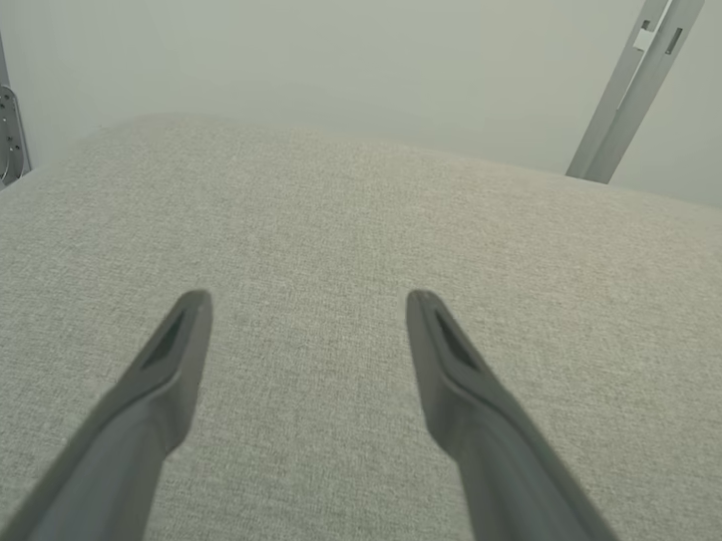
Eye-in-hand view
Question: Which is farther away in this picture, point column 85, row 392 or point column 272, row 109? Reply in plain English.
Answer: It's point column 272, row 109.

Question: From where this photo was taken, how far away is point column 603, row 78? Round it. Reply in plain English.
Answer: Estimated at 0.76 metres.

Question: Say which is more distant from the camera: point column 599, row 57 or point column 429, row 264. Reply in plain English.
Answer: That's point column 599, row 57.

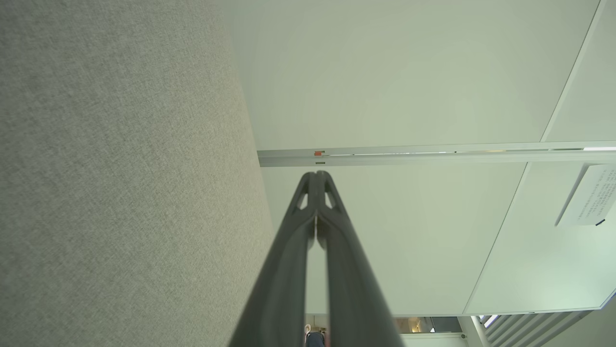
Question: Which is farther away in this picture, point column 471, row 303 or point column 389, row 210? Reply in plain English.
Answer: It's point column 471, row 303.

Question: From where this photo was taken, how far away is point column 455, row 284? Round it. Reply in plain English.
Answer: Estimated at 1.07 metres.

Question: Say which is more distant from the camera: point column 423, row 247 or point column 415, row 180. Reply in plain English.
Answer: That's point column 423, row 247.

